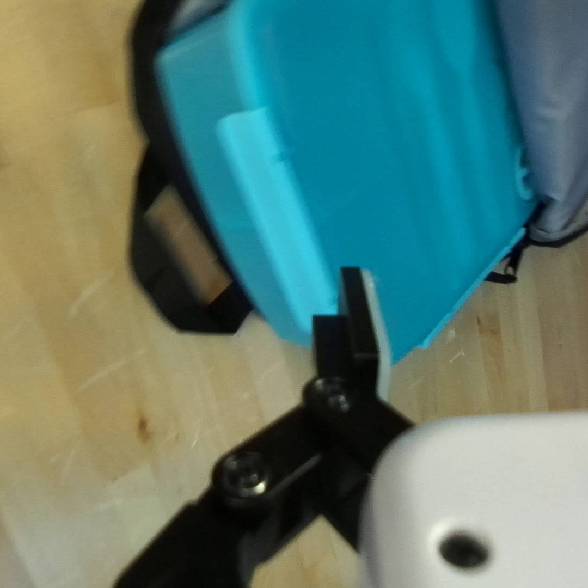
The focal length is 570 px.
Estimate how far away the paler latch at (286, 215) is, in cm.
24.9
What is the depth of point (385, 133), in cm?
27.3
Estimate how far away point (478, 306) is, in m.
0.52
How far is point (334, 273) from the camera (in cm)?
25.4
